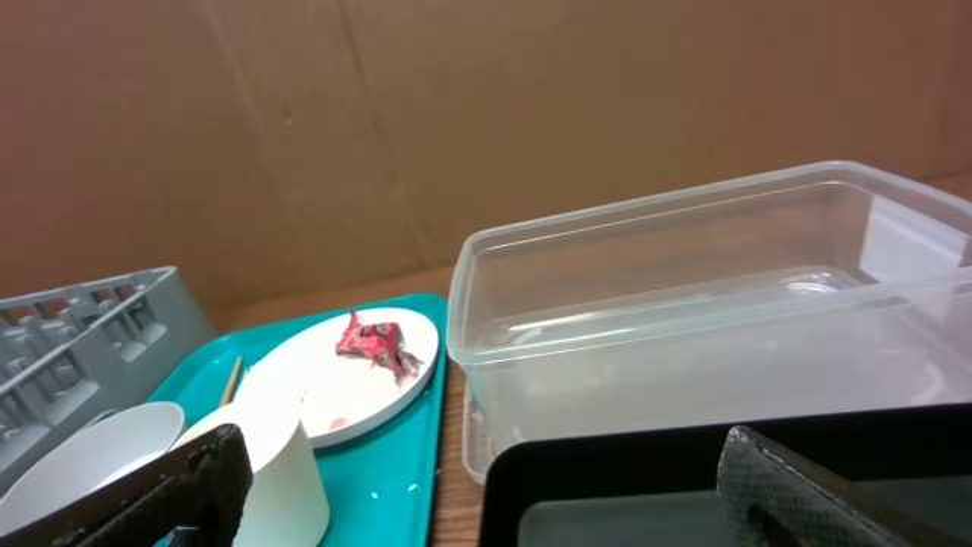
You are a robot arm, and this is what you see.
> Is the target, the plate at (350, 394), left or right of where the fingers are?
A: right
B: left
B
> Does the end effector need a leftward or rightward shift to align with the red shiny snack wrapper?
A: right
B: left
B
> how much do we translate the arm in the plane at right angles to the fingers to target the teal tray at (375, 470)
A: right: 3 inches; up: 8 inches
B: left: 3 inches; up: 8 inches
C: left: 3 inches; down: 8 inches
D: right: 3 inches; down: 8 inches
C
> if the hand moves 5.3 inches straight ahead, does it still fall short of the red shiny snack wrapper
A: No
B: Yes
B
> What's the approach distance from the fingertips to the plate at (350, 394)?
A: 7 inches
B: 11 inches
B
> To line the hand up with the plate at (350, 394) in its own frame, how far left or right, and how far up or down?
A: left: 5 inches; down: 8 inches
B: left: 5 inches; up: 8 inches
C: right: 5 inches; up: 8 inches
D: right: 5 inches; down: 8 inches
A
